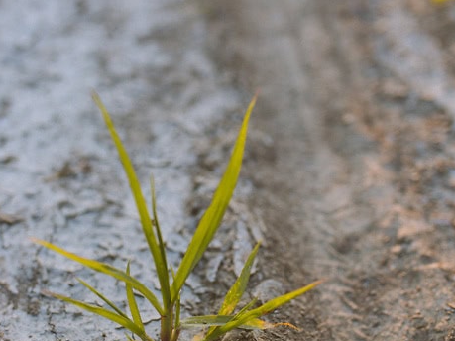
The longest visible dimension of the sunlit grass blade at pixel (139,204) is 11.2 cm.
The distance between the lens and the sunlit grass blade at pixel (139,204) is 36.1 cm.
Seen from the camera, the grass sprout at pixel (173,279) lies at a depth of 38.4 cm.
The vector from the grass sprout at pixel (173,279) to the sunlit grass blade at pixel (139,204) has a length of 4.8 cm.
